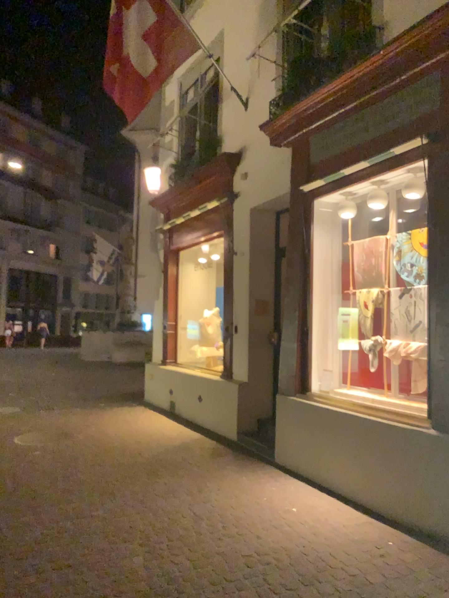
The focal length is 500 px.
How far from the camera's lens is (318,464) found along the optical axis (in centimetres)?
450

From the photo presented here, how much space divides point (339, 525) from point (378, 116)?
3.27 metres

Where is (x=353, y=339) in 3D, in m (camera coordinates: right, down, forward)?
(1.25, 0.45, 4.85)

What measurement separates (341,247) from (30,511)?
3588mm

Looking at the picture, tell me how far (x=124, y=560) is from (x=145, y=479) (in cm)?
143

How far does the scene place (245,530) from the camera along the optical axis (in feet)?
11.5

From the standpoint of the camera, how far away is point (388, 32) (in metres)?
4.33

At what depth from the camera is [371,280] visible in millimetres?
4621

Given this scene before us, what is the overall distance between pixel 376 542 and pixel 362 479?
26.7 inches

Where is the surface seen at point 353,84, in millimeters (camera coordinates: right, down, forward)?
(1123, -1808, 4355)

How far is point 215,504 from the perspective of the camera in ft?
13.0

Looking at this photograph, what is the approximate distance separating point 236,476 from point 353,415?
1.25 metres

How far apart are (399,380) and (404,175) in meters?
1.72

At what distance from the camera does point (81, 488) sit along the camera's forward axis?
4.37 meters

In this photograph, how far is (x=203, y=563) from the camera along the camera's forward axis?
10.1 feet

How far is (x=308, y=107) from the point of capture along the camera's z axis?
4973 mm

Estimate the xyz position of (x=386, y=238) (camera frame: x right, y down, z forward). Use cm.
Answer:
(143, -48, 444)

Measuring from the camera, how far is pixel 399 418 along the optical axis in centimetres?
382
